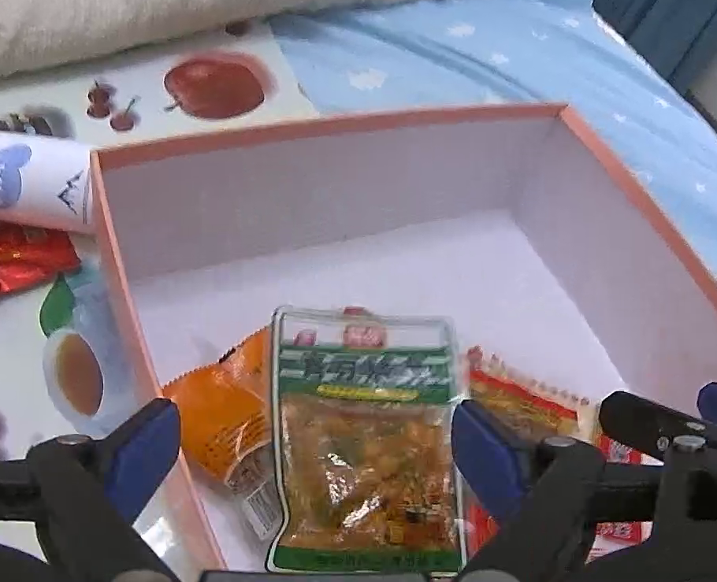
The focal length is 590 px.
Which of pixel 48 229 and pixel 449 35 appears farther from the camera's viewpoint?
pixel 449 35

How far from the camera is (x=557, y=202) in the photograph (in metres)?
0.444

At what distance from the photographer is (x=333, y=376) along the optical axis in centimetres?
29.9

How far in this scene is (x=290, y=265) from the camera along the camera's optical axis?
1.309 feet

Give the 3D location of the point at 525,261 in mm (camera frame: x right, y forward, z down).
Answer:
(137, 469, -23)

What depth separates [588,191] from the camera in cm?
41.2

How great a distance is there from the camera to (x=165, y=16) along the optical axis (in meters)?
0.445

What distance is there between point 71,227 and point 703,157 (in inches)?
30.23

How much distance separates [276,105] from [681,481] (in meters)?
0.462

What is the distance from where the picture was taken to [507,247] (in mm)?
472

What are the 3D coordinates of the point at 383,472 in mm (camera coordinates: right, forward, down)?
(13, 274, 87)

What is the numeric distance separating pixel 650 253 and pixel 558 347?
100 mm

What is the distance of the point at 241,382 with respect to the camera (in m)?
0.297

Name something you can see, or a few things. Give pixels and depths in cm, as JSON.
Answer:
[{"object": "blue star-patterned sheet", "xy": [516, 47], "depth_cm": 67.7}, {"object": "green snack packet", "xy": [366, 433], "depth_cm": 28.4}, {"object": "fruit-print cloth", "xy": [209, 87], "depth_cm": 47.2}, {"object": "orange packet", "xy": [224, 409], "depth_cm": 28.6}, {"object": "pink-rimmed box", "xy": [319, 126], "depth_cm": 31.9}]

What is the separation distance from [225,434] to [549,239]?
12.09 inches

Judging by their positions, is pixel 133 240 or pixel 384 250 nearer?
pixel 133 240

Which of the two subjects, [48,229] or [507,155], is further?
[507,155]

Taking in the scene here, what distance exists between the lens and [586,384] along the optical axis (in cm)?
41.4
